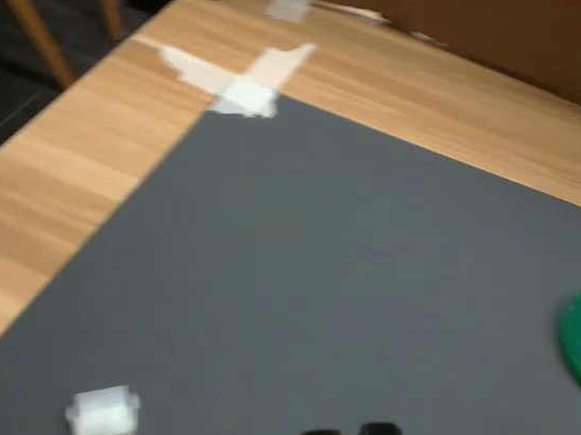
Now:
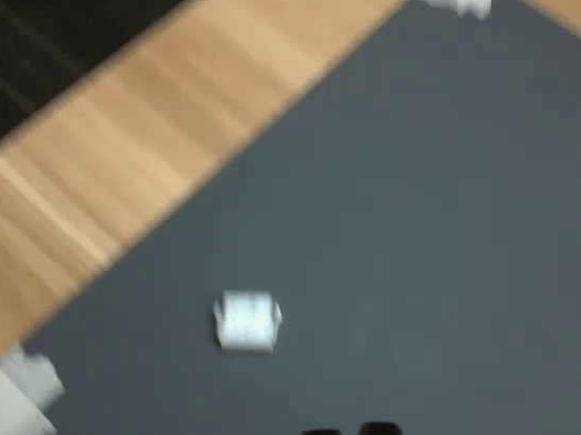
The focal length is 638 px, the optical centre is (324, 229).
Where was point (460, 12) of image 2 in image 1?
[252, 118]
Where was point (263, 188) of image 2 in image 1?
[98, 291]
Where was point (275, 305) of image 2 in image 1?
[131, 393]
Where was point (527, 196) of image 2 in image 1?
[345, 246]
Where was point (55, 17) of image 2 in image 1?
out of view
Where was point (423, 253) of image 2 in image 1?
[265, 313]
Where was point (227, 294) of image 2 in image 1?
[78, 397]
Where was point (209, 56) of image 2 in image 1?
[24, 190]
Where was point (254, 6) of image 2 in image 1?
[63, 143]
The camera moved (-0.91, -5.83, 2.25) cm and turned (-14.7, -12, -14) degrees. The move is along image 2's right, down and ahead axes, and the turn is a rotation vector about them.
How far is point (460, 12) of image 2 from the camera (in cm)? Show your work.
Match in image 1: (252, 118)
Lens distortion: small
Without the rotation = (252, 118) rotated by (14.7, 12, 14) degrees = (438, -61)
Shift in y = -61 - 12 = -73 px
Pixels from centre = -61 - 229 = -290 px
Depth = (focal length × move down - pixels from centre × move ahead) / shift = (638 × (-5.83) - (-290) × 2.25) / (-73) = (-3719.54 - (-652.5)) / (-73) = -3067.04 / (-73) = 42.0 cm
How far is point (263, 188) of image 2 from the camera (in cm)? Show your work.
Match in image 1: (98, 291)
Lens distortion: small
Without the rotation = (98, 291) rotated by (14.7, 12, 14) degrees = (249, 89)
Shift in y = 89 - 188 = -99 px
Pixels from centre = 89 - 229 = -140 px
Depth = (focal length × move down - pixels from centre × move ahead) / shift = (638 × (-5.83) - (-140) × 2.25) / (-99) = (-3719.54 - (-315)) / (-99) = -3404.54 / (-99) = 34.4 cm
